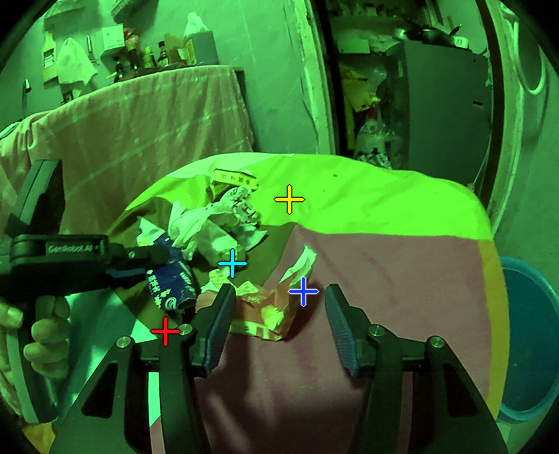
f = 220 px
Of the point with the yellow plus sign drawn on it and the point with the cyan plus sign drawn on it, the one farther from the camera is the point with the yellow plus sign drawn on it.
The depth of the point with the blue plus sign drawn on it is 4.3 inches.
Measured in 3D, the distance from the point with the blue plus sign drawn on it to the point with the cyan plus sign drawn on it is 3.0 inches.
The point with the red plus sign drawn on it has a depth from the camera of 4.9 inches.
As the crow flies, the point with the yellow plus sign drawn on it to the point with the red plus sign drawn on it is 7.2 inches.
